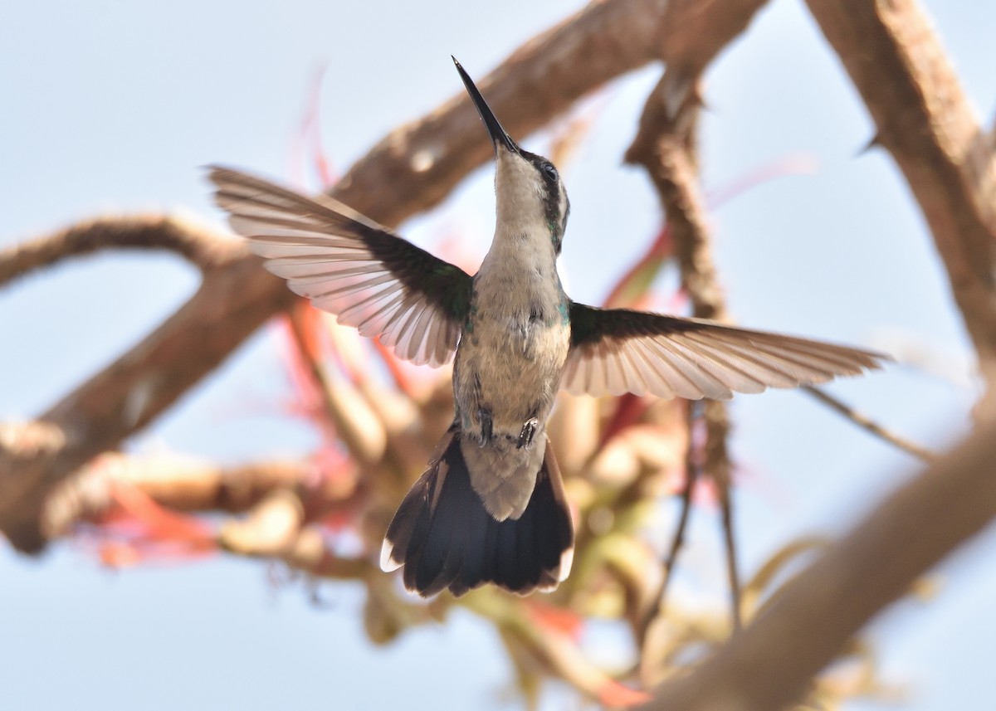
[request] What is the distance between the camera and the hummingbird at (503,357)? Tell me briefly.
[reply] Around 24cm.
[request] How much does the hummingbird at (503,357) measure along its longest side? Tell me briefly.
[reply] 10cm or so.
